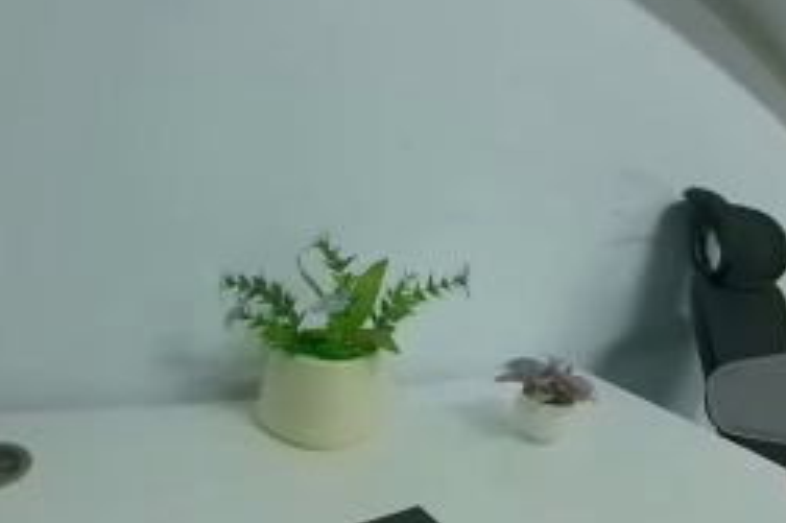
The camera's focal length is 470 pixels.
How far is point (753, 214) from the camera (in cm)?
70.0
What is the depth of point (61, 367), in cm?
39.9
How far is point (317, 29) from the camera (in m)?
0.413
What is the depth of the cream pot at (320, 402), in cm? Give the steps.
Physical size ≈ 11.2 cm
Opposite edges: (258, 399), (387, 403)
Size in pixels = sqrt((387 - 258)^2 + (403 - 399)^2) = 129 px
Distance = focal length * physical size / size in pixels = 470 * 11.2 / 129 = 40.8 cm
